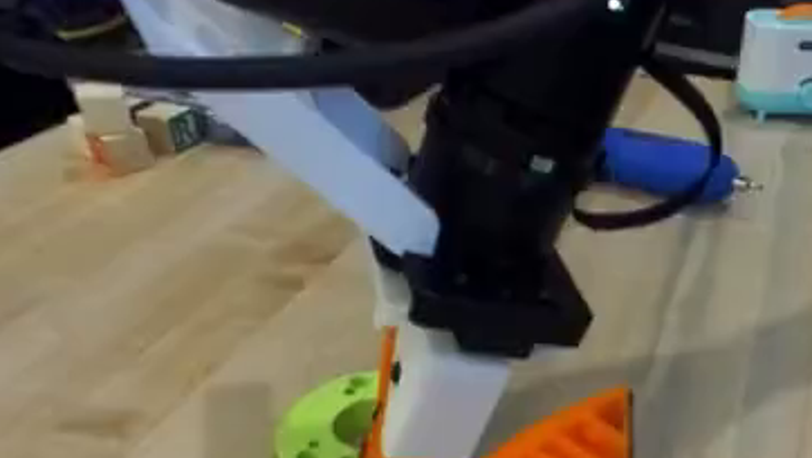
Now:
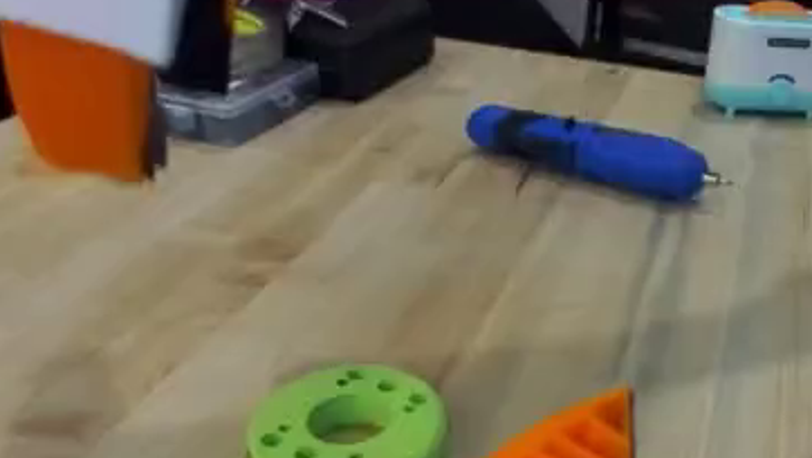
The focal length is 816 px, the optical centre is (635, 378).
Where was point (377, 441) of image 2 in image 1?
hidden
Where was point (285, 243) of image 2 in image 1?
[321, 247]
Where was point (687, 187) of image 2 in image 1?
[716, 191]
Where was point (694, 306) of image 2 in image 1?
[722, 311]
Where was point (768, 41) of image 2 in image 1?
[799, 45]
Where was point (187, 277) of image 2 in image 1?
[226, 280]
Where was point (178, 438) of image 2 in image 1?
[217, 438]
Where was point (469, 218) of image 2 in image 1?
hidden
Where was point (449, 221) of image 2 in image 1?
hidden
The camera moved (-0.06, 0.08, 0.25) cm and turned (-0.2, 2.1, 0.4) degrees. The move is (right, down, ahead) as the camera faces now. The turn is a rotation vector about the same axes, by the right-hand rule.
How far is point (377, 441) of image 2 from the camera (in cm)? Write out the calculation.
In image 1: hidden, so can't triangulate
Estimated depth ≈ 37.2 cm
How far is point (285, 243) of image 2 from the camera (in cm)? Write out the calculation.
In image 1: (321, 247)
Lens distortion: small
With the camera's turn undone = (321, 247) rotated by (0.2, -2.1, -0.4) degrees = (285, 244)
Shift in y = 244 - 243 = 1 px, too small to triangulate
Estimated depth ≈ 54.3 cm
